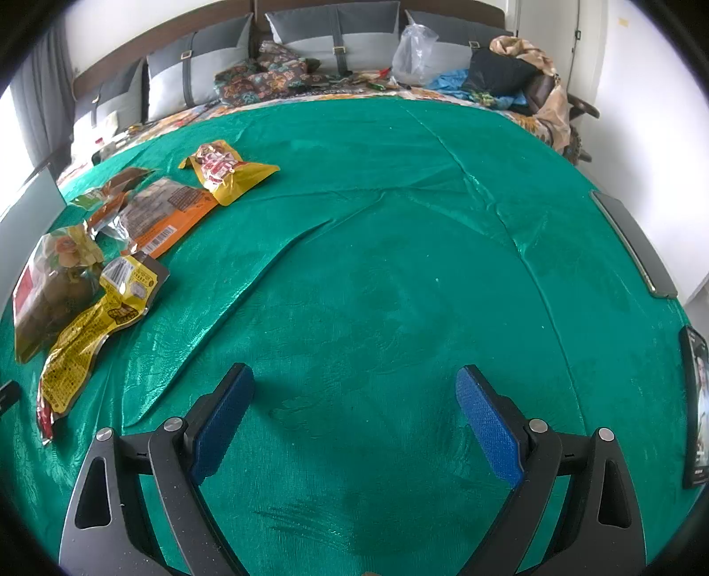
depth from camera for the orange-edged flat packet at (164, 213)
about 18.5 centimetres
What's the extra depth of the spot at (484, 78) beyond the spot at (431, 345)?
about 59.5 centimetres
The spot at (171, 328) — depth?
about 12.7 centimetres
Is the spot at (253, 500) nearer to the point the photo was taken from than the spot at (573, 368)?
yep
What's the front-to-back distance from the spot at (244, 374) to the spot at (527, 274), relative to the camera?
about 4.5 centimetres
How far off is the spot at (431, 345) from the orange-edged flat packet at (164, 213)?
about 22.5 centimetres
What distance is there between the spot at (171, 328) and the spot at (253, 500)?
about 9.9 centimetres
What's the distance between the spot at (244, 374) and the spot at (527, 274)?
about 16.7 centimetres
